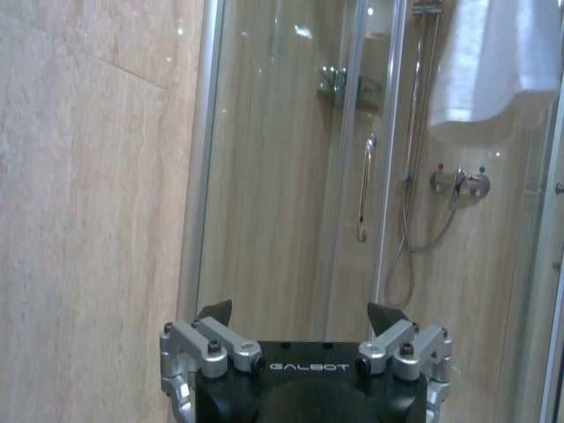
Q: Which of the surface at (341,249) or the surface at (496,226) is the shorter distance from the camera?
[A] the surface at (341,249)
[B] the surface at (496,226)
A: A
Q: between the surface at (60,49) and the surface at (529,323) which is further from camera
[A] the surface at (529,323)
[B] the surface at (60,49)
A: A
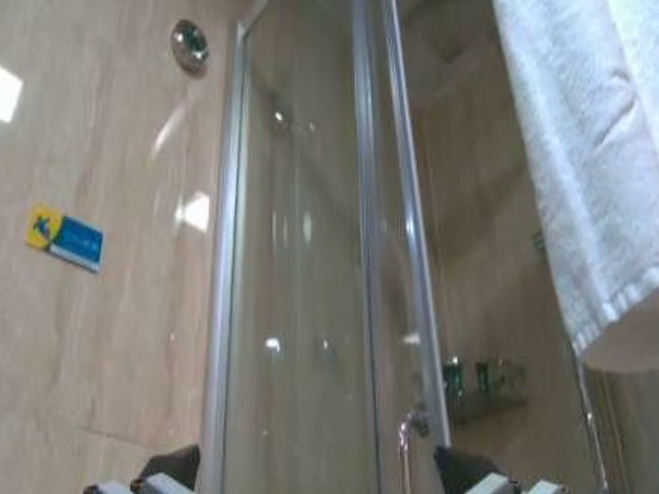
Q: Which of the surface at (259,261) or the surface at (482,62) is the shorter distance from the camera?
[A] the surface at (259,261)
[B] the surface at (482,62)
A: A
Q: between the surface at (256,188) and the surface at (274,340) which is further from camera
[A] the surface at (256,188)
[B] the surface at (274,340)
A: A
